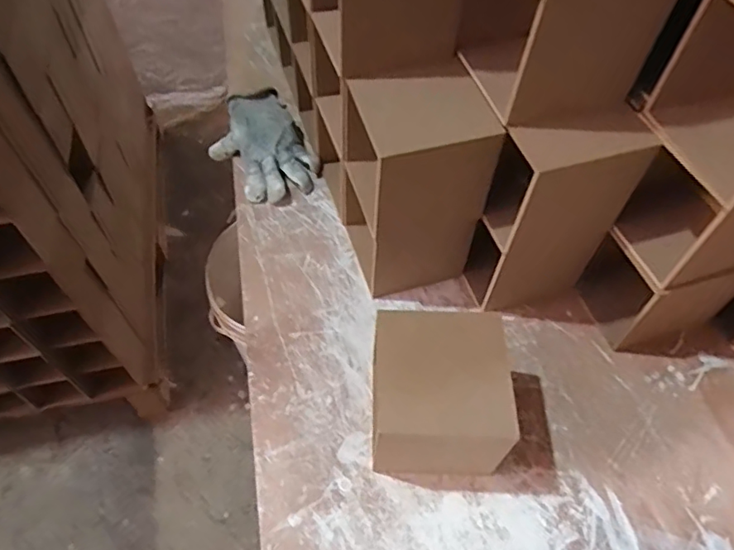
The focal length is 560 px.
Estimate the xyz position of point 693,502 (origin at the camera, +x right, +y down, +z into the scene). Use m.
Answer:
(0.286, 0.200, 0.525)

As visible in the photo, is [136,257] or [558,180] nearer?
[558,180]

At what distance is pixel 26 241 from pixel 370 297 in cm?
52.0

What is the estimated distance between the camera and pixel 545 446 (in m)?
0.549

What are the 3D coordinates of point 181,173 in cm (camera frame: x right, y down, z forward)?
(-59.2, -32.4, 175.0)

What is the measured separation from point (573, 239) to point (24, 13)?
851 millimetres

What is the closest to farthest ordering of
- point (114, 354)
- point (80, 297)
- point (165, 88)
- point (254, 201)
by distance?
point (254, 201) < point (80, 297) < point (114, 354) < point (165, 88)

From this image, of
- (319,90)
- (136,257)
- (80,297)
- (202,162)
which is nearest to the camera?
(319,90)

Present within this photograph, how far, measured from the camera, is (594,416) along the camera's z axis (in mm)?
566

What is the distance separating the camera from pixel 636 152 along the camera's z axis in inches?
18.39

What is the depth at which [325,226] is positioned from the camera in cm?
68.8

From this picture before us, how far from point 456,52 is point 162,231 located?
120.3 centimetres

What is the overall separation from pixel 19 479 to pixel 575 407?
1.215 metres

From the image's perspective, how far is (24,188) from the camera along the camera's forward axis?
754mm

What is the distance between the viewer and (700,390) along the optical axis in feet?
1.927

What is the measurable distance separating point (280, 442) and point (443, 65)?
38.5 cm

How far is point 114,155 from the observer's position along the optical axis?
3.792 ft

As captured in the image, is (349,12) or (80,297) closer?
(349,12)

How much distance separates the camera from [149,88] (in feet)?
6.152

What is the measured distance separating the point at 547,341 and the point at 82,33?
3.450ft

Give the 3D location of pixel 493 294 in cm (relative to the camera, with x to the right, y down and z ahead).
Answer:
(12.8, 1.9, 59.3)

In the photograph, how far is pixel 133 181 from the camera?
4.103ft

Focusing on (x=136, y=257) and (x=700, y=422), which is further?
(x=136, y=257)
